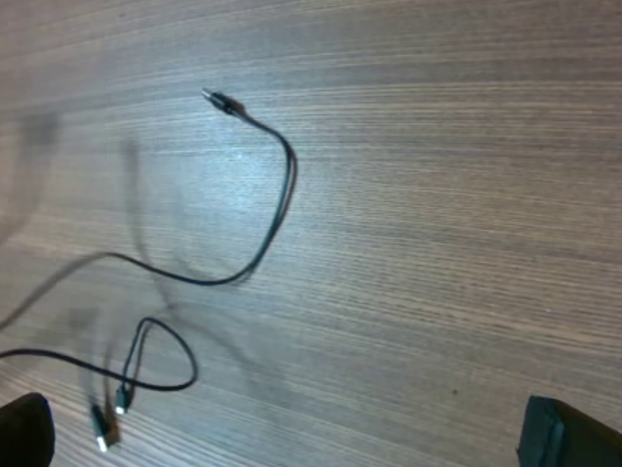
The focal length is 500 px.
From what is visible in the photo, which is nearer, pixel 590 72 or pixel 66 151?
pixel 590 72

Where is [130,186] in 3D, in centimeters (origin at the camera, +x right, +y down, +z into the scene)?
(-15.9, -4.1, 42.8)

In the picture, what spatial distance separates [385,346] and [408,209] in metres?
0.091

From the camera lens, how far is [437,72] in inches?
12.47

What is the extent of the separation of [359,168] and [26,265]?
14.21 inches

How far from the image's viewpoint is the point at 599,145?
277 mm

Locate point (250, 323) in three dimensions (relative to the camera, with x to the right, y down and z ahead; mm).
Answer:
(-46, 68, 370)

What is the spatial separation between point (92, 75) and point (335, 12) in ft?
0.807

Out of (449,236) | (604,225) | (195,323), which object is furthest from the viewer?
(195,323)

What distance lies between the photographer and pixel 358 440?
1.082 ft

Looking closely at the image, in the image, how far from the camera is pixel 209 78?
39.5 centimetres

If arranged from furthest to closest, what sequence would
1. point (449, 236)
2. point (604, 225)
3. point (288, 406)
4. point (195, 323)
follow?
point (195, 323) → point (288, 406) → point (449, 236) → point (604, 225)

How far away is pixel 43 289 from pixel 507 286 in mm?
420

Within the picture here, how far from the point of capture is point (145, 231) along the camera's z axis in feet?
1.371

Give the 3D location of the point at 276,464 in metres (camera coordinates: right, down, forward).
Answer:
(-0.026, 0.169, 0.356)

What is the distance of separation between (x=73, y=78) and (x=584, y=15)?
42.4cm

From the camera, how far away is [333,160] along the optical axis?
1.132ft

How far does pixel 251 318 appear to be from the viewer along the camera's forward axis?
1.212 feet

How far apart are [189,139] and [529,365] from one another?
0.971 feet

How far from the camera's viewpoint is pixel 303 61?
359 mm

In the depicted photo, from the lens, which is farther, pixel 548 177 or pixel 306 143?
pixel 306 143

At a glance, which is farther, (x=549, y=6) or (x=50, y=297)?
(x=50, y=297)

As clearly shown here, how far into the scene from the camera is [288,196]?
1.179 feet
